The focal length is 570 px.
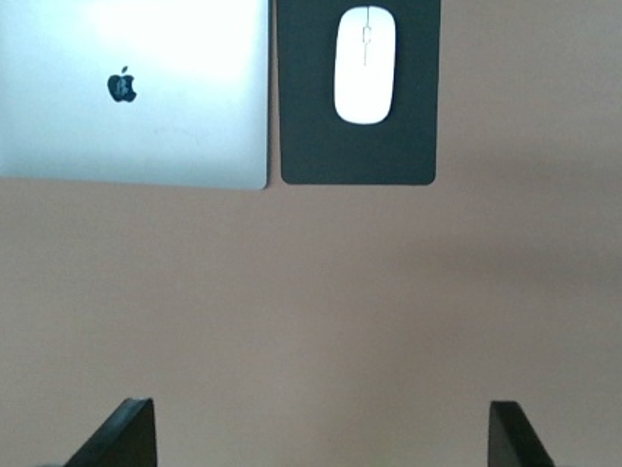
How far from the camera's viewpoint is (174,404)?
69.6 centimetres

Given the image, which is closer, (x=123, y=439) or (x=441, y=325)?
(x=123, y=439)

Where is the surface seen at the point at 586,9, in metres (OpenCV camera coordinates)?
(0.272, -0.221, 0.531)

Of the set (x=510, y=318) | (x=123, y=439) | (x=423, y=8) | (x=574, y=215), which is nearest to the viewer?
(x=123, y=439)

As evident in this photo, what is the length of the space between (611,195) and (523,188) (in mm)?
94

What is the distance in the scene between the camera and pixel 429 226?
606 millimetres

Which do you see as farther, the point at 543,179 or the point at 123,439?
the point at 543,179

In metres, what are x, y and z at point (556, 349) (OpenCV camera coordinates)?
(0.281, 0.132, 0.629)

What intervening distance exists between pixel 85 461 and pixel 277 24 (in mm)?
514

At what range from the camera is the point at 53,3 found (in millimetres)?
580

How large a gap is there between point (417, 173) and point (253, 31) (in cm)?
22.0

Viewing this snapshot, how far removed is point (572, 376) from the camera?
63.6cm

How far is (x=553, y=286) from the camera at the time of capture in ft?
2.00

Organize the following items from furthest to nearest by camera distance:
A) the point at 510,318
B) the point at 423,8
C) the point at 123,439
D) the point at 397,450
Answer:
the point at 397,450 → the point at 510,318 → the point at 423,8 → the point at 123,439

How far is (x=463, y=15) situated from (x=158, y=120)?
0.33m

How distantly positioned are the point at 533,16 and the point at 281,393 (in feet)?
1.63

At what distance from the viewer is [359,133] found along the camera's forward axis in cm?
58.8

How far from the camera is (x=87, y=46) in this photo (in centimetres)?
58.6

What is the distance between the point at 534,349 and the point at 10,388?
0.62 metres

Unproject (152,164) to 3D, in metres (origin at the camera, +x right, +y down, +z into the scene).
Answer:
(-0.166, -0.073, 0.614)

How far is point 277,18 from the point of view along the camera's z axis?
1.854ft

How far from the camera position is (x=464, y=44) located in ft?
1.81

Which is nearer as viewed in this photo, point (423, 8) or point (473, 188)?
point (423, 8)
